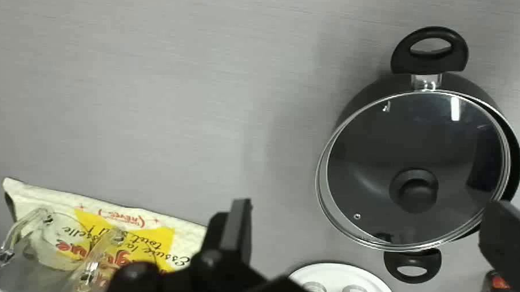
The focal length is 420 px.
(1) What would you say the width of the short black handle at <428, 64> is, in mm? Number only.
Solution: 53
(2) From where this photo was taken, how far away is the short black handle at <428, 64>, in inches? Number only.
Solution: 18.6
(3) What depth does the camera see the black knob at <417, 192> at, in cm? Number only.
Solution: 51.2
